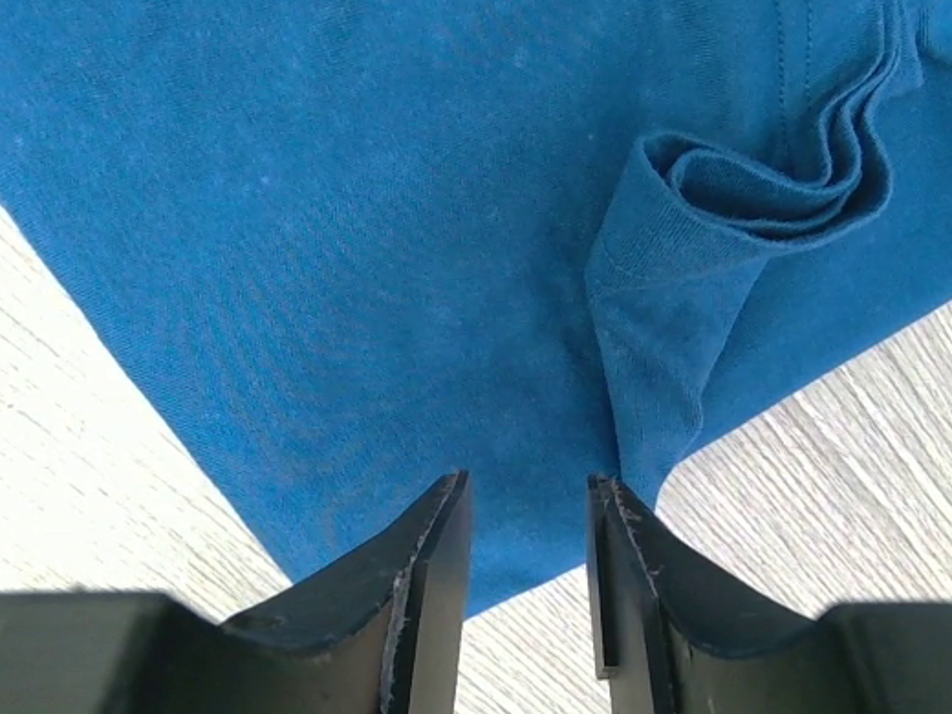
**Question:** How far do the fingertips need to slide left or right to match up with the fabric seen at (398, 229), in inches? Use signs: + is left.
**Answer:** +1.1

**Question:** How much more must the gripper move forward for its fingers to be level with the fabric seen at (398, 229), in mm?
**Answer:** 47

